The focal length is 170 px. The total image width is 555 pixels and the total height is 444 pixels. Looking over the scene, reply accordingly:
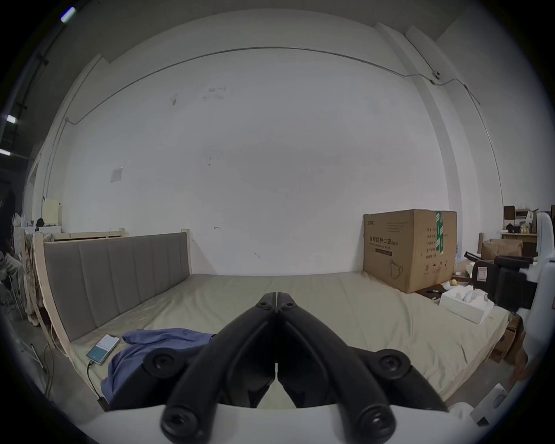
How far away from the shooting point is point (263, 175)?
92.1 centimetres

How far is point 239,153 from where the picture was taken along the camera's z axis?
0.931 metres

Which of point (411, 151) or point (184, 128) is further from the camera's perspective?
point (184, 128)

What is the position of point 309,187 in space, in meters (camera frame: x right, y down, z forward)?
(0.176, -0.191, 0.897)

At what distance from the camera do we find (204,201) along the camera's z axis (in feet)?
3.158

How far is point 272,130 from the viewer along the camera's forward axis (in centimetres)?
90.6

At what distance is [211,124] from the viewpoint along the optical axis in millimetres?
943

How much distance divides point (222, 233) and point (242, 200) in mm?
234

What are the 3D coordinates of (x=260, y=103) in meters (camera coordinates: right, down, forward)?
(-0.112, -0.776, 0.906)

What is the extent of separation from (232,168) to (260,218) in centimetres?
35.0

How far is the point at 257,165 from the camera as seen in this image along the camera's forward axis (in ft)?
3.027

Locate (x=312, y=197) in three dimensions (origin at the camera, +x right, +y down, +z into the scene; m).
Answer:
(0.196, -0.137, 0.897)

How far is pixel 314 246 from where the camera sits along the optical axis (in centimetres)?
90.6

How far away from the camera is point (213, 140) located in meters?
0.944

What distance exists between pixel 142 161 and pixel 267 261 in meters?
1.277

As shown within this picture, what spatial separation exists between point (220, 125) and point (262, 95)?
0.342 meters

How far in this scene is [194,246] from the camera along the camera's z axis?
0.984 metres

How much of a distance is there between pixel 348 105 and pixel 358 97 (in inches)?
4.90

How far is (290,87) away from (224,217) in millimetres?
971
